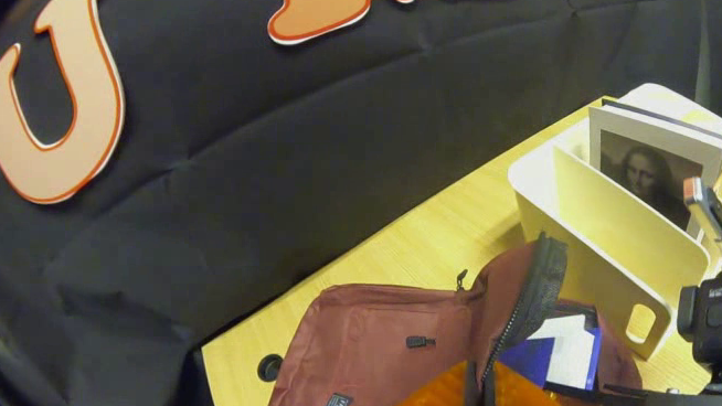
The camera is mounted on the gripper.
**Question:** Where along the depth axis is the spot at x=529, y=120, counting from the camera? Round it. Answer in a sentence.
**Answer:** The range from the camera to the spot at x=529, y=120 is 57 centimetres.

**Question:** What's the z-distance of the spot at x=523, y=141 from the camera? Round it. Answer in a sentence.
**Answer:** From the viewpoint of this photo, the spot at x=523, y=141 is 60 centimetres away.

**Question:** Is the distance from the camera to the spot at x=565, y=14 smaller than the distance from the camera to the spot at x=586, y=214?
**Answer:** No

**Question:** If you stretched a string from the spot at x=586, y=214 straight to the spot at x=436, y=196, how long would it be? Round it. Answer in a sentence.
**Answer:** The vector from the spot at x=586, y=214 to the spot at x=436, y=196 has a length of 28 centimetres.

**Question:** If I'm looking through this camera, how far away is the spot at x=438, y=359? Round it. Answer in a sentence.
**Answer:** The camera is separated from the spot at x=438, y=359 by 32 centimetres.

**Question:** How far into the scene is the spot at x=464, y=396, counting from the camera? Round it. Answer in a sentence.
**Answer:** The camera's distance to the spot at x=464, y=396 comes out to 10 centimetres.

